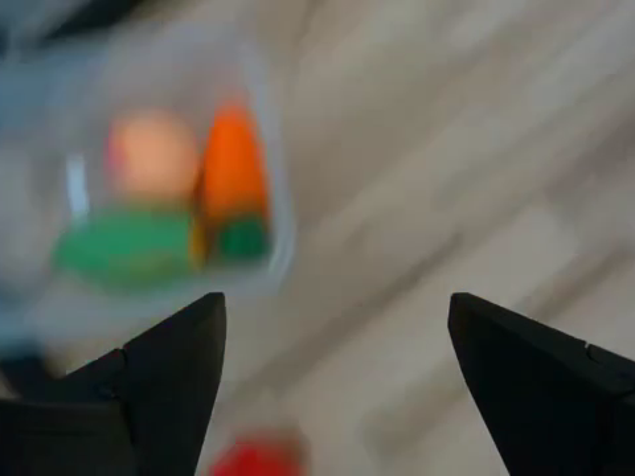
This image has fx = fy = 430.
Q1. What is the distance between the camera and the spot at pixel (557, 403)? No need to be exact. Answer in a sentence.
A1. Relative to the camera, the spot at pixel (557, 403) sits at a depth of 0.07 m.

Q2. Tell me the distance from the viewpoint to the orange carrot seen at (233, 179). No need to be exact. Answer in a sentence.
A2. The depth at the orange carrot seen at (233, 179) is 0.23 m.

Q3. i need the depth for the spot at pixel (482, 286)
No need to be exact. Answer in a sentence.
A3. In camera coordinates, the spot at pixel (482, 286) has a depth of 0.27 m.

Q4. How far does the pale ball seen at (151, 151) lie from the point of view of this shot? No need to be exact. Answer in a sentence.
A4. The range from the camera to the pale ball seen at (151, 151) is 0.23 m.

